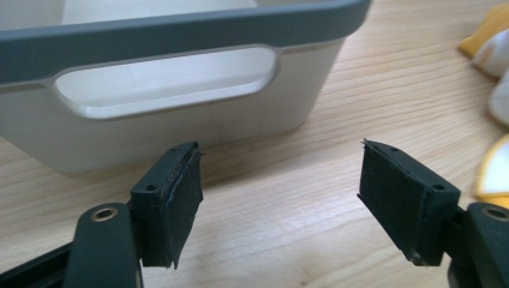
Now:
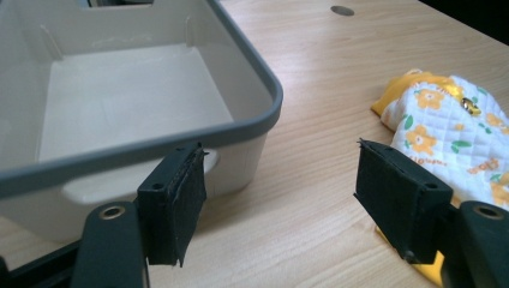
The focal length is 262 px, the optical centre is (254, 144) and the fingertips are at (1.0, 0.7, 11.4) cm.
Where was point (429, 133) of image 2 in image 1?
out of view
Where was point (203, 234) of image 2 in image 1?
[245, 181]
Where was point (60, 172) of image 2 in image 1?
[50, 52]
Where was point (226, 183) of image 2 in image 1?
[276, 117]
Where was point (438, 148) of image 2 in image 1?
out of view
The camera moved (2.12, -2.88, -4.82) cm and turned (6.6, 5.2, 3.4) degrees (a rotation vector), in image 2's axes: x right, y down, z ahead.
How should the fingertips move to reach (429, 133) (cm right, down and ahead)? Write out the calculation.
In image 1: out of view, so can't triangulate
Estimated depth ≈ 24.3 cm
Right of the camera ≈ 16.4 cm
Down from the camera ≈ -1.0 cm
Offset = (right, down, depth) - fingertips = (16.4, -1.0, 24.3) - (1.0, 0.7, 11.4) = (15.4, -1.7, 12.9) cm
Is that point where the fingertips would close? no
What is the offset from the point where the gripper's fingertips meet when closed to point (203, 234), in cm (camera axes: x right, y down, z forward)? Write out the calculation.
In image 1: (245, 181)
Lens distortion: small
With the camera's turn undone = (245, 181) rotated by (-6.6, -5.2, -3.4) degrees = (224, 214)
Shift in x = 224 - 203 = 21 px
Pixels from centre = 224 - 254 = -30 px
Depth = (focal length × move right - pixels from centre × move ahead) / shift = (262 × 2.12 - (-30) × (-4.82)) / 21 = (555.44 - 144.6) / 21 = 410.84 / 21 = 19.6 cm
Right of the camera = (x - centre x) × depth / focal length = (203 - 254) × 19.6 / 262 = -3.8 cm
Down from the camera = (y - centre y) × depth / focal length = (234 - 144) × 19.6 / 262 = 6.7 cm
Offset = (right, down, depth) - fingertips = (-3.8, 6.7, 19.6) - (1.0, 0.7, 11.4) = (-4.8, 6.0, 8.2) cm
Is that point where the fingertips would close? no
